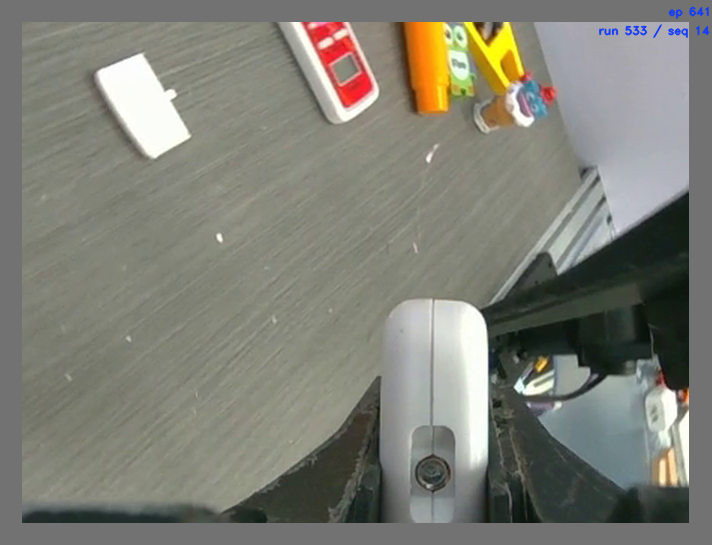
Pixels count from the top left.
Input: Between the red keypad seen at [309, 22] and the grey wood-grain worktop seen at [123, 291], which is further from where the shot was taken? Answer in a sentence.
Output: The red keypad is deeper.
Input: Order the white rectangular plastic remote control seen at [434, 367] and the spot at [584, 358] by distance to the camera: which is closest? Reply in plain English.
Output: The white rectangular plastic remote control seen at [434, 367], by the look of it.
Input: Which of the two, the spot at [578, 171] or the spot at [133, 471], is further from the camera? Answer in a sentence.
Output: The spot at [578, 171] is farther.
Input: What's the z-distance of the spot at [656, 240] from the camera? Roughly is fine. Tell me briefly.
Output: Looks like 0.18m.
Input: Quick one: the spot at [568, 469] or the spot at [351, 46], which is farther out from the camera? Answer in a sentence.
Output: I'd go with the spot at [351, 46].
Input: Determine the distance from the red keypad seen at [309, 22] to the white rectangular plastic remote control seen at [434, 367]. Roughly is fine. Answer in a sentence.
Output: It comes to 0.40m.
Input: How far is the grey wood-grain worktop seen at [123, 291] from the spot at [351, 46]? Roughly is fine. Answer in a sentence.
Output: I'd say 0.24m.
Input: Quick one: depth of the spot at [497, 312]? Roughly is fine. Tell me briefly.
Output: About 0.21m from the camera.
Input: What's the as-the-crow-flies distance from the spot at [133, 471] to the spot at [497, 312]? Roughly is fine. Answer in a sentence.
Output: That's roughly 0.23m.
